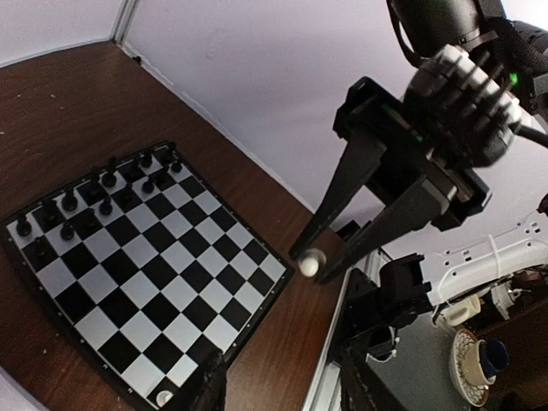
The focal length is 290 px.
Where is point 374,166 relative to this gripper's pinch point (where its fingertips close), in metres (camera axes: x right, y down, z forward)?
(0.047, -0.077, 0.050)

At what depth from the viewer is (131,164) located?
34.2 cm

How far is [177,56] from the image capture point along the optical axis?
0.532 m

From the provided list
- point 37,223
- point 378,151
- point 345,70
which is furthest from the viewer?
point 345,70

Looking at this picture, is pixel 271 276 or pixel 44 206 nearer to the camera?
pixel 44 206

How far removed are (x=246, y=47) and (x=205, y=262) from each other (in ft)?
1.314

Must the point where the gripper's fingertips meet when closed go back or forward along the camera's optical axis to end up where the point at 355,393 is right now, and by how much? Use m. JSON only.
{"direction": "back", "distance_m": 0.022}

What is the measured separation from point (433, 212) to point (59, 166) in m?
0.401

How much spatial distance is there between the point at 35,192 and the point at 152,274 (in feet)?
0.591

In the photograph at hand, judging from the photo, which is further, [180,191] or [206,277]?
[180,191]

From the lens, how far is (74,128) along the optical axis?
1.091 feet

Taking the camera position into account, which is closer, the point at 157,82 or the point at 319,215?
the point at 319,215

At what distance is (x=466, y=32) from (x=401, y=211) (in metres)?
0.123

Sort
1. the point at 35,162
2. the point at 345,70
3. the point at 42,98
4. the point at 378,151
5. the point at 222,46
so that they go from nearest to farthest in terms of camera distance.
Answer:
1. the point at 378,151
2. the point at 35,162
3. the point at 42,98
4. the point at 345,70
5. the point at 222,46

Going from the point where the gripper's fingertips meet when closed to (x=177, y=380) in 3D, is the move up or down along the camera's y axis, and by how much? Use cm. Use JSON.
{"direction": "down", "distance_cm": 11.0}

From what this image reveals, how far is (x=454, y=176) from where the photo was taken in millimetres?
137

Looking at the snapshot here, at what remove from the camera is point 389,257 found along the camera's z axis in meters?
0.630

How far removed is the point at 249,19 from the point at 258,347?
0.537 m

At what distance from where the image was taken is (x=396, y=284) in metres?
0.362

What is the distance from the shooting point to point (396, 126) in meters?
0.141

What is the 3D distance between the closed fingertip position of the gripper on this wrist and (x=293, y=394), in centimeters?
28.0

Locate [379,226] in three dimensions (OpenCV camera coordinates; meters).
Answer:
(0.050, 0.007, 0.142)

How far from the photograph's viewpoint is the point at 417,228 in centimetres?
13.7

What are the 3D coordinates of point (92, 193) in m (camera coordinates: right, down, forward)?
(-0.219, -0.023, 0.284)

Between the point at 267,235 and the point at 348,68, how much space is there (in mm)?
314

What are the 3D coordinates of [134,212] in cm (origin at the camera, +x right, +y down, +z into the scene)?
(-17.6, -0.1, 31.3)

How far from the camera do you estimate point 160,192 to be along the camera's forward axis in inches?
13.85
